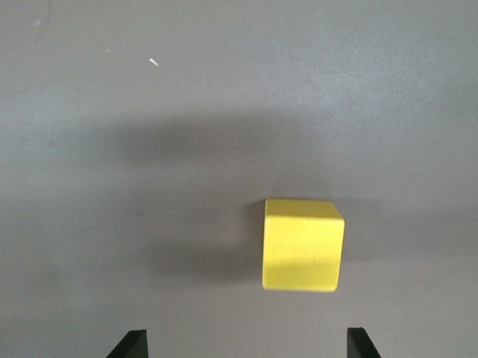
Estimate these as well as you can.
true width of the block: 5.0 cm
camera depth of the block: 21.3 cm
